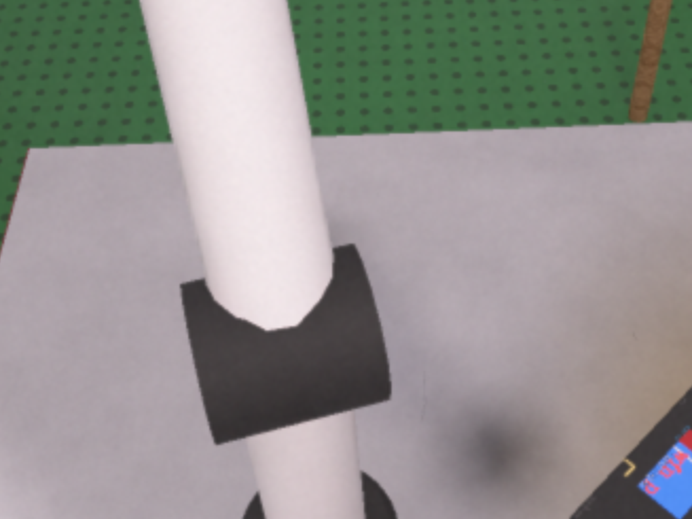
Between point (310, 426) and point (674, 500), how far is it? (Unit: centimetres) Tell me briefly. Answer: ~11.9 centimeters
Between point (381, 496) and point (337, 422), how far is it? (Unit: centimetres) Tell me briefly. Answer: ~12.2 centimeters
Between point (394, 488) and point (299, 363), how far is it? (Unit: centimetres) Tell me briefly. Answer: ~20.9 centimeters
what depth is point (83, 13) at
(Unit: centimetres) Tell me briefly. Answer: 178.6 centimeters from the camera.
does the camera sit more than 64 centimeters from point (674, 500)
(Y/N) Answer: N
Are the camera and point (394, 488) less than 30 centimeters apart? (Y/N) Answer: N
